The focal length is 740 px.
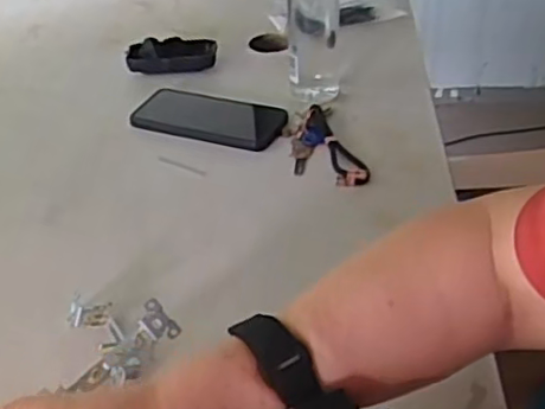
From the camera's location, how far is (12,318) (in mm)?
602

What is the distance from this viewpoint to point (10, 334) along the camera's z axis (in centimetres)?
58.9

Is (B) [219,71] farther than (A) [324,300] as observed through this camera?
Yes

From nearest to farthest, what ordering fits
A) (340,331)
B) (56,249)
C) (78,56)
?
(340,331) < (56,249) < (78,56)

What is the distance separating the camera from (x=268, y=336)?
412 mm

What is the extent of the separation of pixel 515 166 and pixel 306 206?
2.616 feet

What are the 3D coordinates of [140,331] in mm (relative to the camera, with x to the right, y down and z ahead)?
(-96, 92, 538)

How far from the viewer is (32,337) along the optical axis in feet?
1.913

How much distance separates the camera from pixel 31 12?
3.813 feet

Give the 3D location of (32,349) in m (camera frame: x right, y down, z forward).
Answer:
(-0.187, 0.113, 0.576)

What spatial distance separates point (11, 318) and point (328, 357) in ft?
1.034

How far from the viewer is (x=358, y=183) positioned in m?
0.728

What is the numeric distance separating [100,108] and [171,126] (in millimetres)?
109

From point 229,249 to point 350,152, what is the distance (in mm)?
190

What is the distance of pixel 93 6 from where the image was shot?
117.8cm

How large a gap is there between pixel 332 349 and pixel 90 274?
28.6 cm

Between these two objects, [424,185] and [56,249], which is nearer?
[56,249]

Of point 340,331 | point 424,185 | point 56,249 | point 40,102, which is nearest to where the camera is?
point 340,331

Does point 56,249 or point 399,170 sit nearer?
point 56,249

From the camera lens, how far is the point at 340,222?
707mm

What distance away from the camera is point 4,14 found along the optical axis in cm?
115.8

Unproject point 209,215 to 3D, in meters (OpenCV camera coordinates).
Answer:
(-0.060, 0.010, 0.707)

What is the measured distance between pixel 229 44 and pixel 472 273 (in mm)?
668
